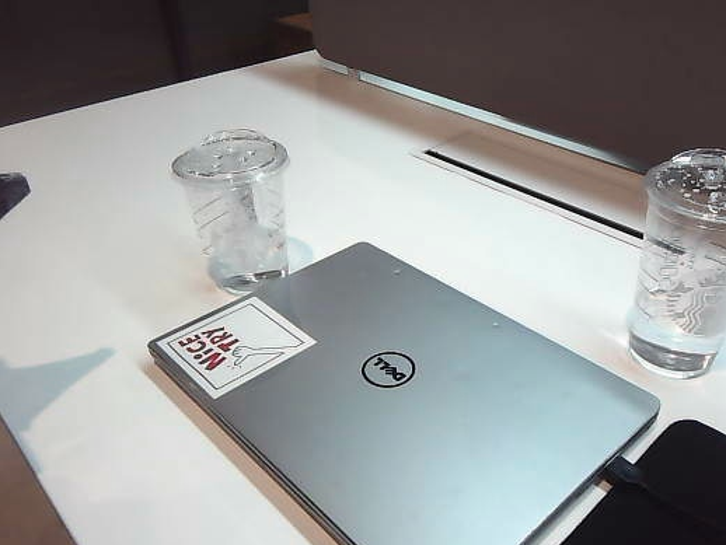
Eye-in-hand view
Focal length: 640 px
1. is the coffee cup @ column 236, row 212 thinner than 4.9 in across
Yes
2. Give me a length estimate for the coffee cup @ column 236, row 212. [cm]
Around 13.3 cm
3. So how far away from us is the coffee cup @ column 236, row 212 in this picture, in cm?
Around 53.0 cm
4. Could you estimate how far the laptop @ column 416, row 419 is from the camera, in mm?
Around 435 mm
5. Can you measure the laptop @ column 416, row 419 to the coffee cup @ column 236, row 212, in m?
Around 0.238 m
